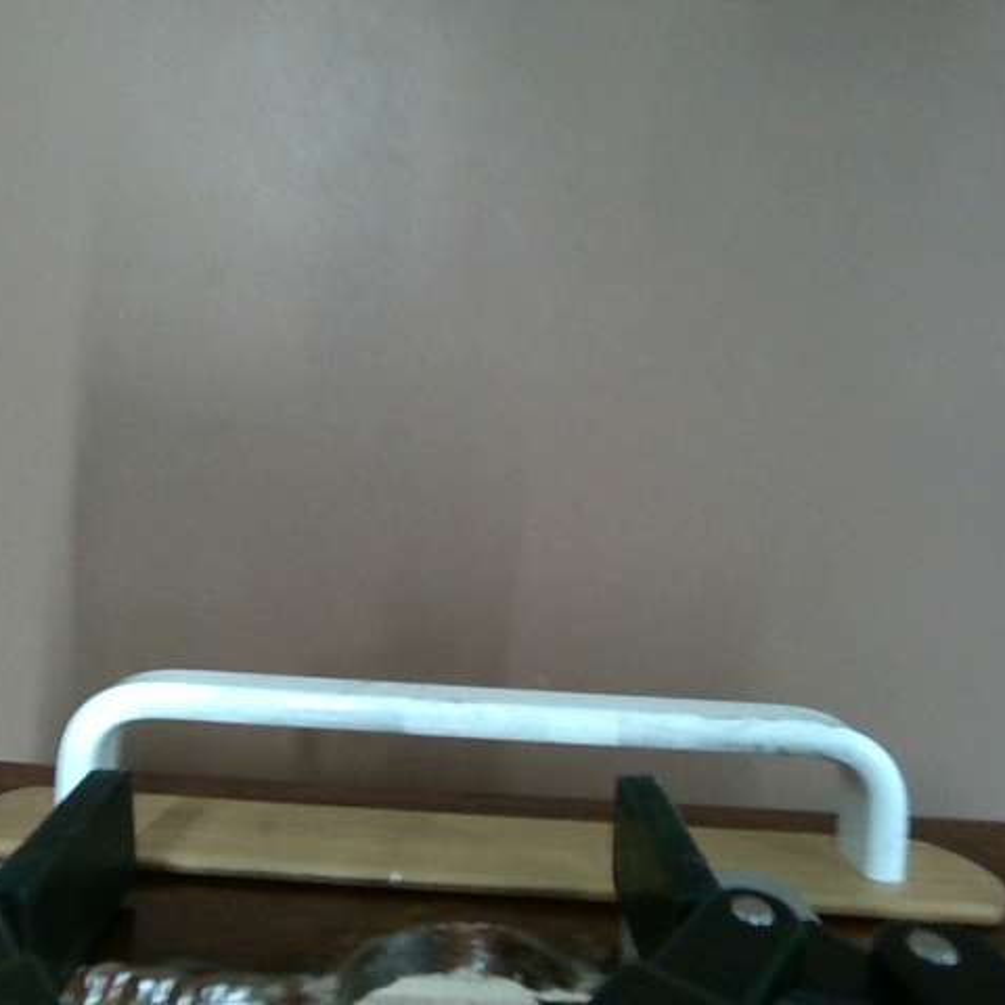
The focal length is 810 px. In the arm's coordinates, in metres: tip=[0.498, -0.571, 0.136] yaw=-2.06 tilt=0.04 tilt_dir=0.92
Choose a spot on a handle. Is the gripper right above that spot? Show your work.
Handle: at (181, 696)
Where the gripper would land: (381, 797)
Offset right in the picture: about -0.038 m
Offset up in the picture: about 0.026 m
Picture right, in the arm's axes = (cos(yaw), sin(yaw)) = (cos(-2.06), sin(-2.06)) = (-0.470, -0.883)
Picture up, in the arm's axes = (-sin(yaw), cos(yaw)) = (0.883, -0.470)
Move = offset right * picture right + offset up * picture up = -0.038 * (-0.470, -0.883) + 0.026 * (0.883, -0.470) = (0.041, 0.021) m
Target = tip + move = (0.498, -0.571) + (0.041, 0.021) = (0.539, -0.550) m
Distance to move = sqrt(0.041^2 + 0.021^2) = 0.046 m
Lined up (within 0.02 m)? 0.046 >= 0.02, so no
